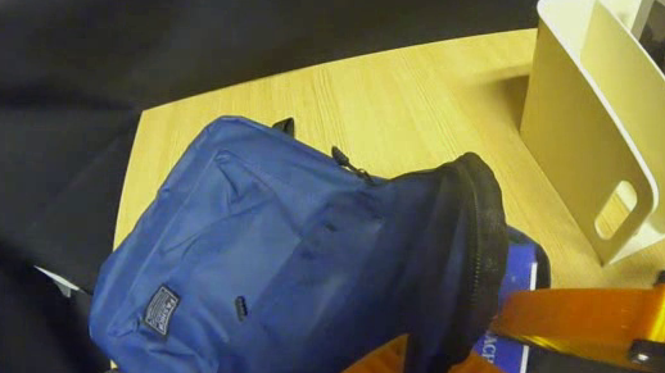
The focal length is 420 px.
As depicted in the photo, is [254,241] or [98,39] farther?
[98,39]

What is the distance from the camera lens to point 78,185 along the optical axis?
623mm

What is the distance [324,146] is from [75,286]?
0.659 meters

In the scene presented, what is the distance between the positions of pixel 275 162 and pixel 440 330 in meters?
0.266

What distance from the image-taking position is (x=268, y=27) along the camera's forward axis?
509 mm

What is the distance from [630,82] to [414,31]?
327 millimetres

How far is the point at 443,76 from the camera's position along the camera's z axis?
557mm

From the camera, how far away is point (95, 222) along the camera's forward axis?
0.685 metres

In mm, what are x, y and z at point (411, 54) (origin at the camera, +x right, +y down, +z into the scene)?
(116, -233, 596)

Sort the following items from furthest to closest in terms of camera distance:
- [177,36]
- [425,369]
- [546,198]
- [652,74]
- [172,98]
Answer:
[172,98] > [177,36] > [546,198] > [652,74] > [425,369]

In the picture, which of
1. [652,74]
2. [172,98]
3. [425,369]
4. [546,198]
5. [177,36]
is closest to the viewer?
[425,369]

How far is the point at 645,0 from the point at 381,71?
0.382 metres

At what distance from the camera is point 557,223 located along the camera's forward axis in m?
0.383

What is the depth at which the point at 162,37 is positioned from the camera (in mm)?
480

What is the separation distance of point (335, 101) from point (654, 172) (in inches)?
16.53

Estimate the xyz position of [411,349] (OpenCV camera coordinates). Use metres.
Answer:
(0.024, 0.062, 0.126)

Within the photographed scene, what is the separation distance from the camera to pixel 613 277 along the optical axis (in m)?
0.327

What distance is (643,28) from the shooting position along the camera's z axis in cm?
31.3

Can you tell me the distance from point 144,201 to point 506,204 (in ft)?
1.525

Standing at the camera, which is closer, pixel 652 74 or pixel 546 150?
pixel 652 74

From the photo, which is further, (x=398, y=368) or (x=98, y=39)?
(x=98, y=39)

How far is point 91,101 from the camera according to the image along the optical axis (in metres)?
0.538

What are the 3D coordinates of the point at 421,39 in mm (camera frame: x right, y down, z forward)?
(129, -255, 576)
